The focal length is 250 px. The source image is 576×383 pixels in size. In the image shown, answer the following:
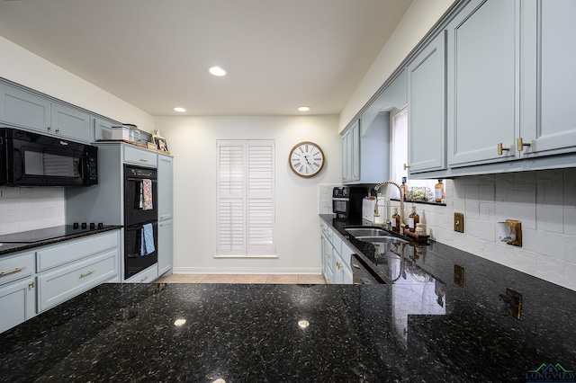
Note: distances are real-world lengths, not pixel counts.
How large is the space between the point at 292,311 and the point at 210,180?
3.45 m

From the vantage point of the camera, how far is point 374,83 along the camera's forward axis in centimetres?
220

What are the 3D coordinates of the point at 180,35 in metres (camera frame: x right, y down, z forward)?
(-0.82, -1.20, 1.89)

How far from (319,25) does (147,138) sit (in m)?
3.14

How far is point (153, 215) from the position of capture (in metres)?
3.34

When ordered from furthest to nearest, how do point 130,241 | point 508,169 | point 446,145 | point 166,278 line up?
point 166,278 > point 130,241 > point 446,145 > point 508,169

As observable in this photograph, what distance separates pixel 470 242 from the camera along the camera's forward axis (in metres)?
1.50

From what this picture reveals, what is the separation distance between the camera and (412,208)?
212 cm

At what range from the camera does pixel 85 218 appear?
2.79m

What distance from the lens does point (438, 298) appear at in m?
0.87

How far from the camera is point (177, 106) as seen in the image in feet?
11.4

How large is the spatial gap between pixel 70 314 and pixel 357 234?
225 cm

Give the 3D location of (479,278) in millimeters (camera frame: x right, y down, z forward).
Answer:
(851, 387, 1100)

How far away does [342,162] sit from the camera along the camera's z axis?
3.79 m

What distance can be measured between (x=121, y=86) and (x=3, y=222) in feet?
5.65

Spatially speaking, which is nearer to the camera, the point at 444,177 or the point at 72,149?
the point at 444,177

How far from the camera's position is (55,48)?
2082 mm

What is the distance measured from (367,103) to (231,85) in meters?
1.50

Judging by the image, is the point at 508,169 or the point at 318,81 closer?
the point at 508,169

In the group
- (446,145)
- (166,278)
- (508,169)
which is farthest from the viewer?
(166,278)

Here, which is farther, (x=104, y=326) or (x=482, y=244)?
(x=482, y=244)

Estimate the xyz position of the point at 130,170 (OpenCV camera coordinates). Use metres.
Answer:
(-1.86, -0.25, 2.93)

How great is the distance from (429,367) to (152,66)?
9.52 ft
